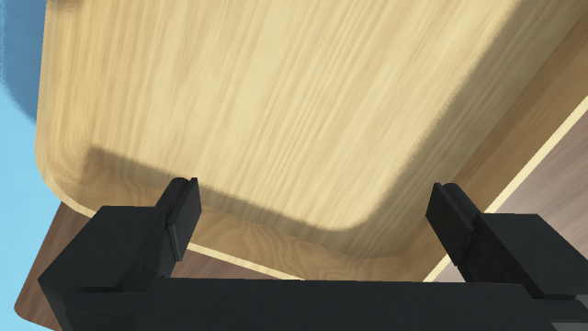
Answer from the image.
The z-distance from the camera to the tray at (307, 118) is 221 mm.
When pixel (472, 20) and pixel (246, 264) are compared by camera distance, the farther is pixel (246, 264).
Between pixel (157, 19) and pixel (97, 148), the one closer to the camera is pixel (157, 19).
